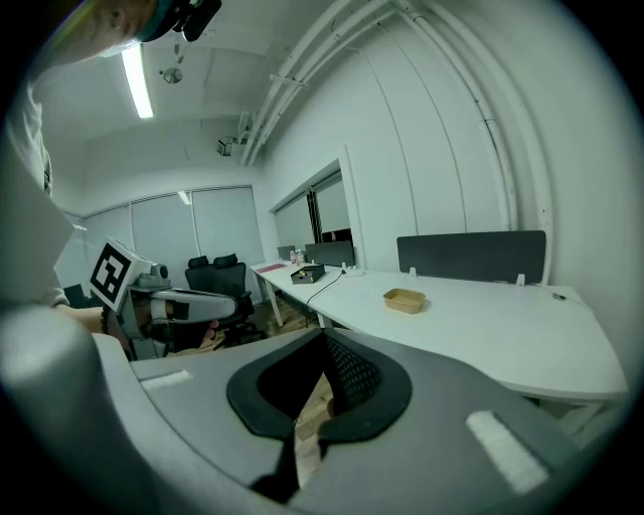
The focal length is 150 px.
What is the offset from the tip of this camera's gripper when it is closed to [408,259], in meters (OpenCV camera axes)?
(0.542, -0.024, 0.778)

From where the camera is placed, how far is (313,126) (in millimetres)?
1444

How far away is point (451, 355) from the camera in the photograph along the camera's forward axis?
0.288 m

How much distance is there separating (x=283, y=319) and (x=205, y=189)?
2729 millimetres

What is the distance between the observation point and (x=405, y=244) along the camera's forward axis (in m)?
0.881

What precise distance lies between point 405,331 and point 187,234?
324.7cm

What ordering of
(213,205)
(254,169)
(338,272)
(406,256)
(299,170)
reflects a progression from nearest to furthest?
(406,256), (338,272), (299,170), (213,205), (254,169)

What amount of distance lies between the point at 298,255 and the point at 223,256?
1.079 metres

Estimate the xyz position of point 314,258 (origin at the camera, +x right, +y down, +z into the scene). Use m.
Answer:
(-0.106, 0.042, 1.812)

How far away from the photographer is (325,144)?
54.24 inches

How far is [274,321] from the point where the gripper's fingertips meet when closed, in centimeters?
232.4

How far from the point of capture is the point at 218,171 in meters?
2.430

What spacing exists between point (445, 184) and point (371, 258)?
77.2 cm

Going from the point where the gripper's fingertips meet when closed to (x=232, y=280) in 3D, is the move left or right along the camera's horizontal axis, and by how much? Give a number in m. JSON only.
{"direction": "left", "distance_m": 1.195}

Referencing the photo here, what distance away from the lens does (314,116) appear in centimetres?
138.9

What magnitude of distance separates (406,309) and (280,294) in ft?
9.905

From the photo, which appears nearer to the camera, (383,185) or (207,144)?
(383,185)

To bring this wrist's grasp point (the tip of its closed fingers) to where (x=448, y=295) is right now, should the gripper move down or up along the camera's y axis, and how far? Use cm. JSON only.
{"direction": "down", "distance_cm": 13.4}

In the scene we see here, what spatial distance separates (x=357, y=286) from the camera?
0.930 meters

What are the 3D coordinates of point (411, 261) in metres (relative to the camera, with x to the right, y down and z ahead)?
(0.549, 0.041, 0.871)

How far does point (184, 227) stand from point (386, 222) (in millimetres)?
3131

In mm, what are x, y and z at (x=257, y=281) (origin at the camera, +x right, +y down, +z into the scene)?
(-1326, 535, 2874)

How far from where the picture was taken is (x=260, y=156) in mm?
2910

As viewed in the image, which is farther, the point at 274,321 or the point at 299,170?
the point at 274,321

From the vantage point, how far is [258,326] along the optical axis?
1.997 m

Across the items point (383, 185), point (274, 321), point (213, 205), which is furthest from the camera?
point (213, 205)

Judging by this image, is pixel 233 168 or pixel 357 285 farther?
pixel 233 168
